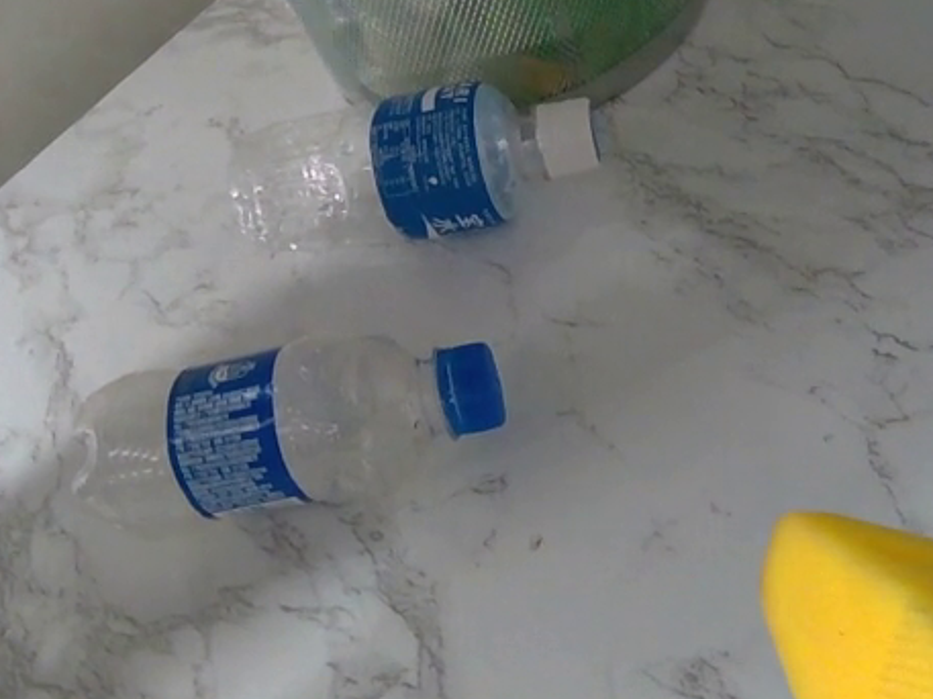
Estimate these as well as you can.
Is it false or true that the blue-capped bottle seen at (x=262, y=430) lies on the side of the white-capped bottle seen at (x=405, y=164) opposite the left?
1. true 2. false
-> 2.
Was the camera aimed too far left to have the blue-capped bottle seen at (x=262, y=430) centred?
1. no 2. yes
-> 1.
